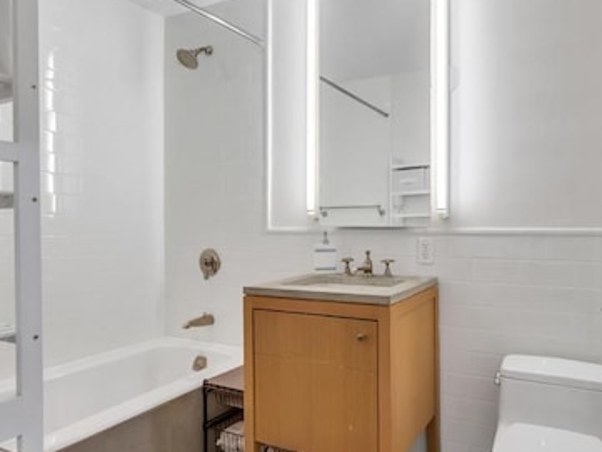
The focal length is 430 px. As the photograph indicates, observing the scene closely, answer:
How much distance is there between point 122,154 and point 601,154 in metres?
2.54

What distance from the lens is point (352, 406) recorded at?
4.97 ft

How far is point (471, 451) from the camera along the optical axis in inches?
70.5

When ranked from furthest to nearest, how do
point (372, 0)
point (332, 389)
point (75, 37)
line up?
1. point (75, 37)
2. point (372, 0)
3. point (332, 389)

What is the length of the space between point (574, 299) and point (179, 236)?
2.25 m

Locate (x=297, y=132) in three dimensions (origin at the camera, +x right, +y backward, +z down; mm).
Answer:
(5, -2328, -507)

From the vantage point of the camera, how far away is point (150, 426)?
6.10 ft

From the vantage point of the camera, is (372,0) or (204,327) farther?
(204,327)

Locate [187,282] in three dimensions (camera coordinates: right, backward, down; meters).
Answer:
(-0.66, -2.82, 0.34)

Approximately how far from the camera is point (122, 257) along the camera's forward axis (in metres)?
2.77

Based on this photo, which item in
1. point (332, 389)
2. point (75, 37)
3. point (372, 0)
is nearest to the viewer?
point (332, 389)

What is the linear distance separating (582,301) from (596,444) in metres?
0.51

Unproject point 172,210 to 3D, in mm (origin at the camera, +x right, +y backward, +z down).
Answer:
(-772, -2893, -102)

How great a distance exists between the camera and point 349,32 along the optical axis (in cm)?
210

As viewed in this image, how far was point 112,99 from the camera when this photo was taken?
2.70 m

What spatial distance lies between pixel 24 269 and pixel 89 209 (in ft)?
5.79

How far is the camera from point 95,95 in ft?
8.64

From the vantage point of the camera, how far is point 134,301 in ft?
9.26

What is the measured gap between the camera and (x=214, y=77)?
2.67 m

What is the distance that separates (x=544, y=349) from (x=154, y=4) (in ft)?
9.33

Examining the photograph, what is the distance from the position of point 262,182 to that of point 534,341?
1.59 metres

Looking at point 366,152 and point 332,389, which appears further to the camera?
point 366,152

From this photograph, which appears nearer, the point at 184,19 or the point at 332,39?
the point at 332,39
